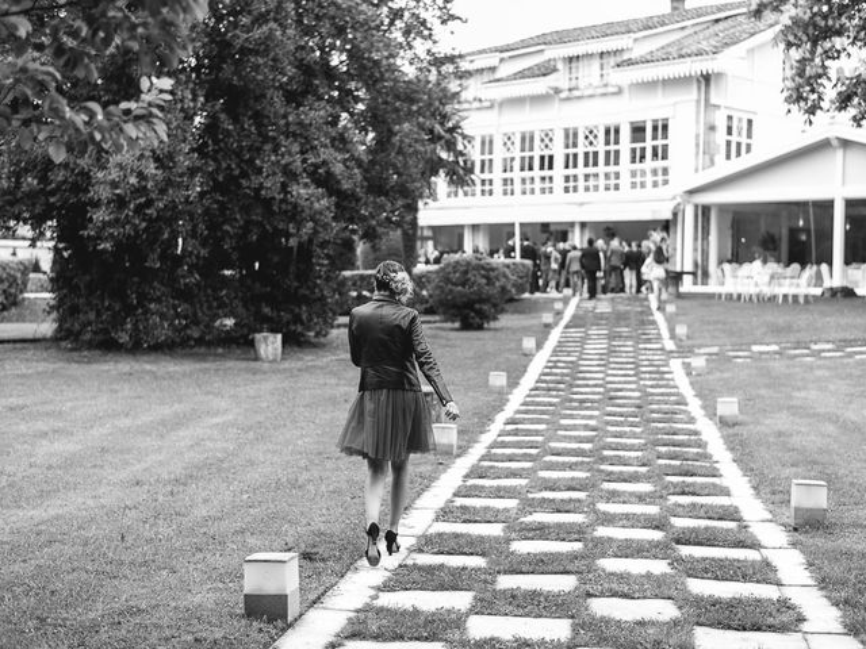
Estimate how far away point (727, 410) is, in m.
12.688
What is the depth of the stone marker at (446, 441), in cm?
1078.9
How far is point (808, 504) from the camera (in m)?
7.785
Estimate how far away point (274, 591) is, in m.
5.625
